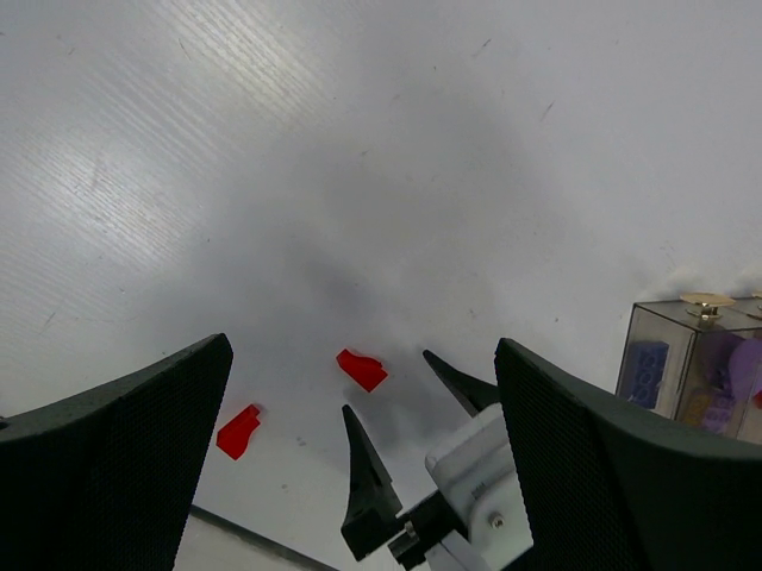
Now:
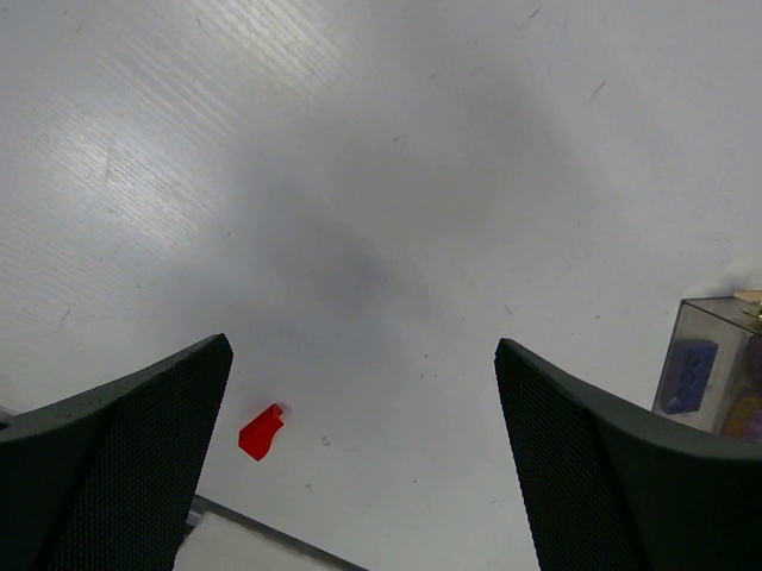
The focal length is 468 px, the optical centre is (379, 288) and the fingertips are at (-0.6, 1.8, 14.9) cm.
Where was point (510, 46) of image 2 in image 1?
[466, 72]
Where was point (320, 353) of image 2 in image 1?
[296, 355]
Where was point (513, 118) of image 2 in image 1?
[472, 136]
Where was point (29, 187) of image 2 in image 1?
[18, 195]
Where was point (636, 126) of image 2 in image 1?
[584, 144]
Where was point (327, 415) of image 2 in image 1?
[302, 416]
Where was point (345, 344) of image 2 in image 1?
[319, 346]
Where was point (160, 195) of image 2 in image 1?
[143, 204]
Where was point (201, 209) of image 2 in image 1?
[183, 217]
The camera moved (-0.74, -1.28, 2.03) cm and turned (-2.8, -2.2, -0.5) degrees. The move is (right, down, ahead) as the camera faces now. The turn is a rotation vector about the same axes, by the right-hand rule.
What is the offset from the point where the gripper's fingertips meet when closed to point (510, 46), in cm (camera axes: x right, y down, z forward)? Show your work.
Same point in image 1: (466, 72)
Lens distortion: small
Without the rotation = (466, 72) rotated by (2.8, 2.2, 0.5) degrees = (489, 43)
Shift in x = 489 - 510 = -21 px
Pixels from centre = 489 - 379 = 110 px
Depth = (focal length × move right - pixels from centre × move ahead) / shift = (468 × (-0.74) - 110 × 2.03) / (-21) = (-346.32 - 223.3) / (-21) = -569.62 / (-21) = 27.1 cm
Right of the camera ≈ 7.7 cm
Down from the camera ≈ -14.2 cm
Offset = (right, down, depth) - fingertips = (7.7, -14.2, 27.1) - (-0.6, 1.8, 14.9) = (8.3, -16.0, 12.2) cm
Is that point where the fingertips would close? no
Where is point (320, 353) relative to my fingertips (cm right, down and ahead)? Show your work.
Same point in image 1: (296, 355)
Lens distortion: small
Without the rotation = (296, 355) rotated by (2.8, 2.2, 0.5) degrees = (314, 331)
Shift in y = 331 - 353 = -22 px
Pixels from centre = 331 - 288 = 43 px
Depth = (focal length × move down - pixels from centre × move ahead) / shift = (468 × (-1.28) - 43 × 2.03) / (-22) = (-599.04 - 87.29) / (-22) = -686.33 / (-22) = 31.2 cm
Right of the camera = (x - centre x) × depth / focal length = (320 - 379) × 31.2 / 468 = -3.9 cm
Down from the camera = (y - centre y) × depth / focal length = (353 - 288) × 31.2 / 468 = 4.3 cm
Offset = (right, down, depth) - fingertips = (-3.9, 4.3, 31.2) - (-0.6, 1.8, 14.9) = (-3.3, 2.5, 16.3) cm
Is that point where the fingertips would close? no
